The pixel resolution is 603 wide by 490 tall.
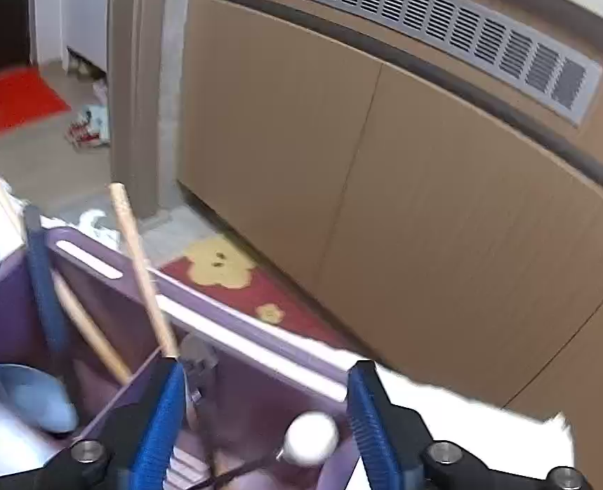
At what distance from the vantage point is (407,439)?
0.08m

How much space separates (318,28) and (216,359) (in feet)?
2.04

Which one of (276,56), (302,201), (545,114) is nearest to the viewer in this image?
(545,114)

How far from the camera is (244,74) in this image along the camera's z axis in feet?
2.63

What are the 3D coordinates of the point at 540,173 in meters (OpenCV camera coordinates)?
(0.309, -0.092, 0.491)

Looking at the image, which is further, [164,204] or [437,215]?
[164,204]

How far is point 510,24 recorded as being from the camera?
0.44m

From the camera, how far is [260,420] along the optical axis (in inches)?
7.24

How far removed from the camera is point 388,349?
81.4cm

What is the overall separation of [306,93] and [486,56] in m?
0.33

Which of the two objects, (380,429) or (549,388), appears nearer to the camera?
(380,429)

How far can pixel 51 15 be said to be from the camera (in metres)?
1.67

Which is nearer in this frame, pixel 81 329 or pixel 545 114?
pixel 81 329

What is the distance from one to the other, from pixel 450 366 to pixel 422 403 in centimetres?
47.0

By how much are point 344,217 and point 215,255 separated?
439mm

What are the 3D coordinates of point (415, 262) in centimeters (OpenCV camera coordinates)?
(18.7, 2.9, 69.3)

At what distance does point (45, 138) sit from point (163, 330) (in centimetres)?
151.9

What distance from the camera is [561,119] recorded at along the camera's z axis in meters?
0.45

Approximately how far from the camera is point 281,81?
2.437 feet

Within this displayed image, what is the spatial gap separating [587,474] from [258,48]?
977 millimetres

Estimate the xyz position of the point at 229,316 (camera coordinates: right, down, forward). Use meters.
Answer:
(-0.031, 0.031, 0.185)

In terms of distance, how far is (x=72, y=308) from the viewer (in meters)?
0.20

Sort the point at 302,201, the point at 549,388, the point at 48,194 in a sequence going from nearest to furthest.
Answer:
the point at 549,388 → the point at 302,201 → the point at 48,194
